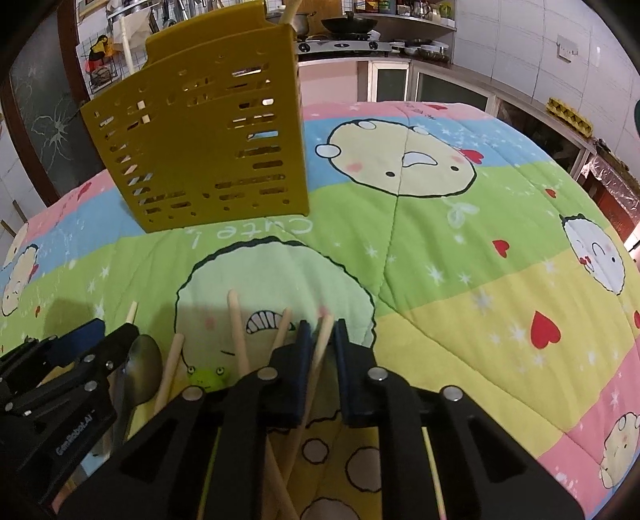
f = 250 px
What distance separates the spot at (472, 286) from the camera (centimetres)? A rough figure will do. Tell me briefly. -> 12 cm or so.
What's the length of the vector from the spot at (366, 126) to the spot at (472, 286) (centimetres)? A rough figure will do. Tell me briefly. -> Estimated: 21 cm.
Say which is nearer to the lens: the spot at (424, 228) or the spot at (366, 126). Tell me briefly. -> The spot at (424, 228).
Which one is more in the foreground, the spot at (210, 188) or the spot at (207, 143)? Answer in a sentence. -> That's the spot at (207, 143).
how much behind the spot at (303, 443) is the spot at (363, 206)
Give it in centimetres. A rough figure will do. Tell me briefly. -> Around 8 cm, I think.
